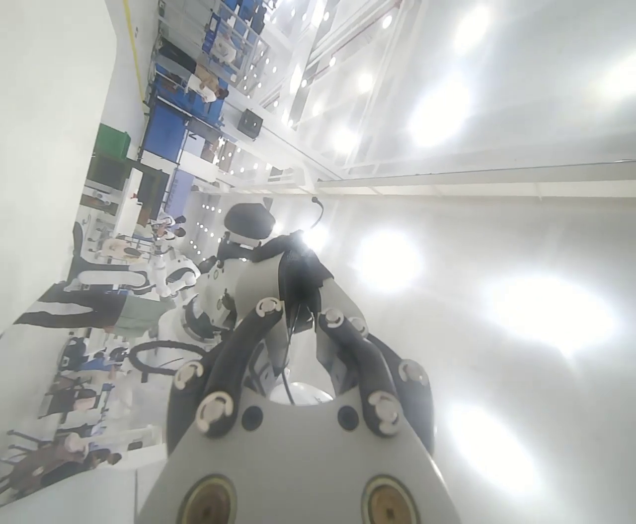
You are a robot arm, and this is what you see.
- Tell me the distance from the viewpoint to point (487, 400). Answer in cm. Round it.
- 342 centimetres
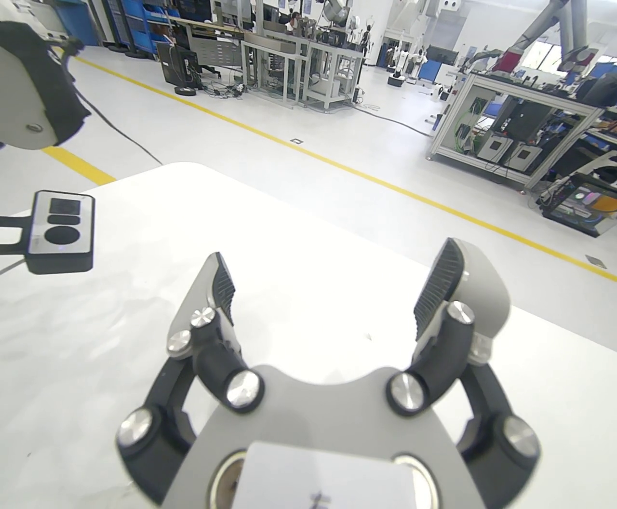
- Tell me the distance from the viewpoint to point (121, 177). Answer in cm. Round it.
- 144 centimetres
